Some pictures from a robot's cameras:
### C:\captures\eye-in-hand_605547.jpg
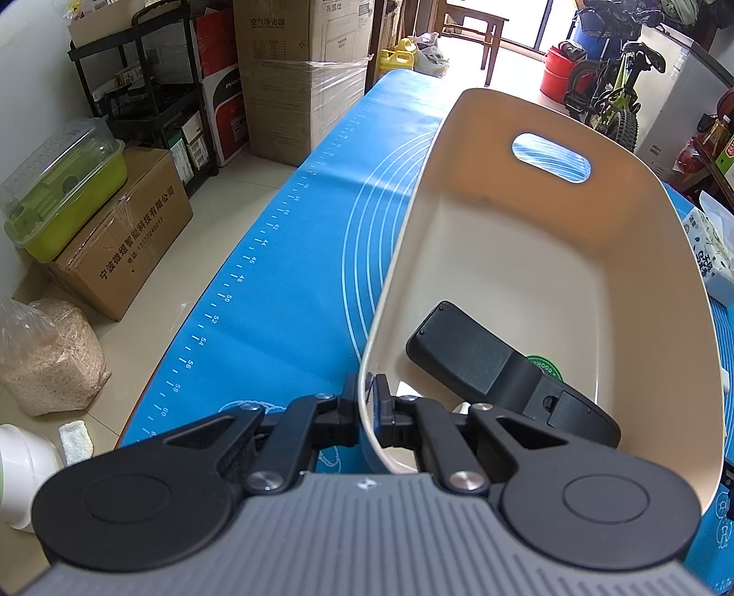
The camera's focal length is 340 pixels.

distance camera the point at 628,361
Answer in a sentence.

The point at 628,361 lies at roughly 216 mm from the camera.

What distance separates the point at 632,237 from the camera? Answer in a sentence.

The estimated depth of the point at 632,237 from the camera is 248 mm.

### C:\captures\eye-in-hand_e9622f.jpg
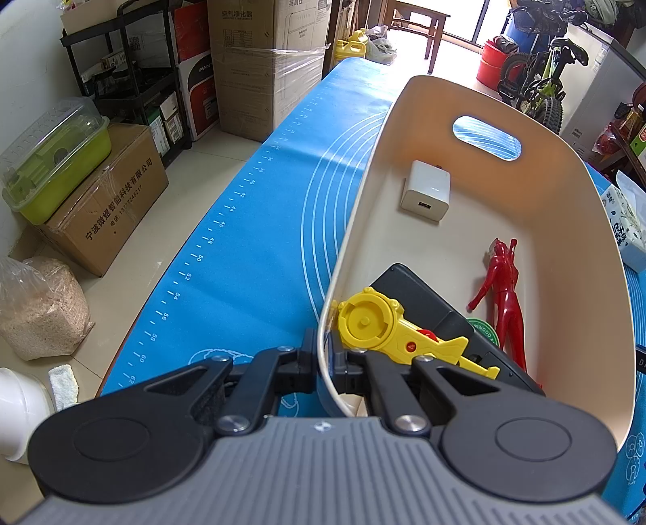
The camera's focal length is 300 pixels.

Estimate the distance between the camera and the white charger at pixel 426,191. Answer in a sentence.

The estimated depth of the white charger at pixel 426,191 from the camera is 276 mm.

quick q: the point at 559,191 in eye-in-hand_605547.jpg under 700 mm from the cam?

yes

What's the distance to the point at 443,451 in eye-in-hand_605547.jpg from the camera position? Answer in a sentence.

The point at 443,451 in eye-in-hand_605547.jpg lies at roughly 68 mm from the camera.

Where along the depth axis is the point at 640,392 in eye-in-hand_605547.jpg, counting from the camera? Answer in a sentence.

The z-distance from the camera to the point at 640,392 in eye-in-hand_605547.jpg is 187 mm.

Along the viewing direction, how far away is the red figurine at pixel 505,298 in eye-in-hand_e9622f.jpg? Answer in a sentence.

Along the camera's viewing axis, the red figurine at pixel 505,298 in eye-in-hand_e9622f.jpg is 239 mm out.

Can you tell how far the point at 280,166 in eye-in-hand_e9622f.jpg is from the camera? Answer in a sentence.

Measured from the camera, the point at 280,166 in eye-in-hand_e9622f.jpg is 317 mm away.

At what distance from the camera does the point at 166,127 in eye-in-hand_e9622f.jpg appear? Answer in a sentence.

The depth of the point at 166,127 in eye-in-hand_e9622f.jpg is 834 mm.

